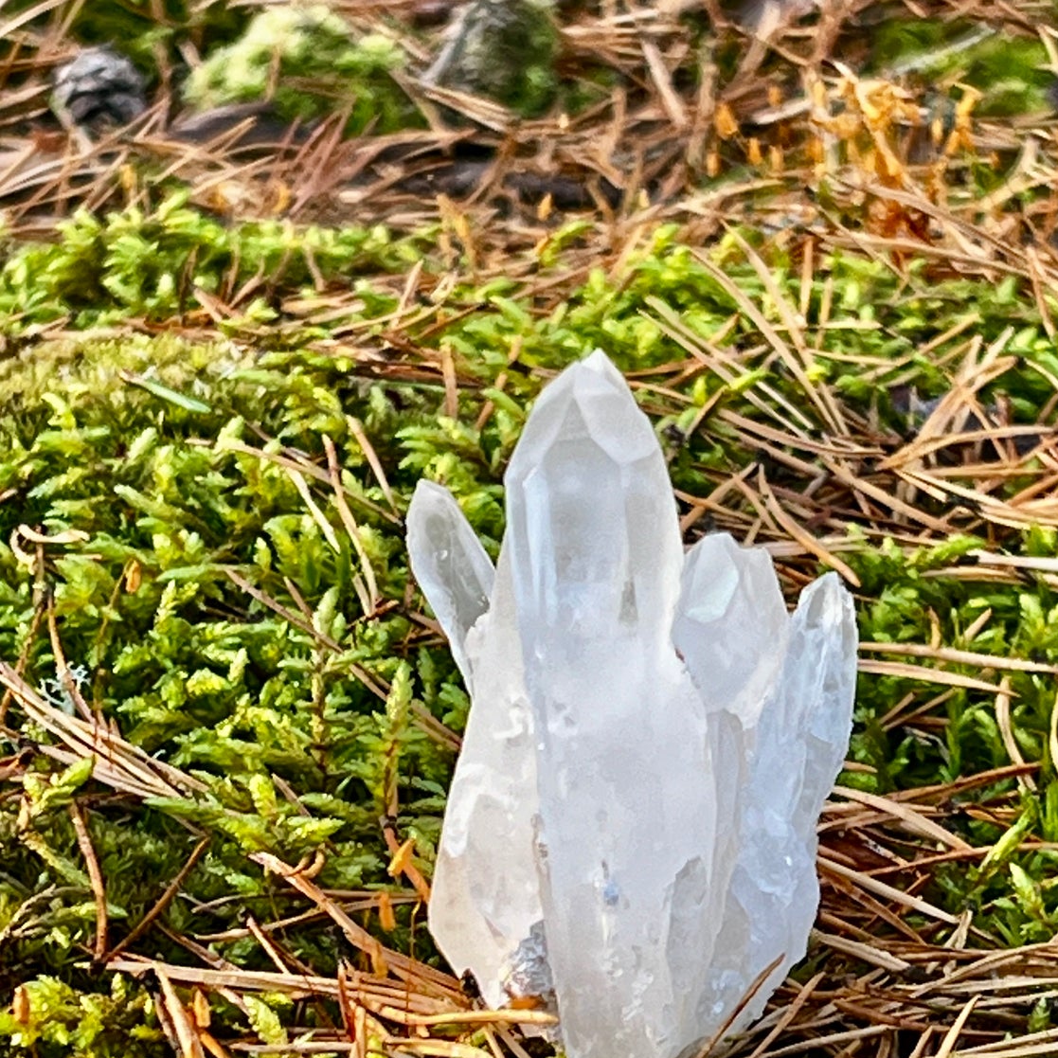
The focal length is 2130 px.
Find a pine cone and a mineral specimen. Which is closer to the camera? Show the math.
Pine cone: at (98, 91), depth: about 62.6 cm
Mineral specimen: at (627, 746), depth: about 33.1 cm
Comparison: 33.1 < 62.6
Answer: mineral specimen
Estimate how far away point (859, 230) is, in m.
0.53
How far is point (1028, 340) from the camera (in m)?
0.48
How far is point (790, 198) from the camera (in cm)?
56.4
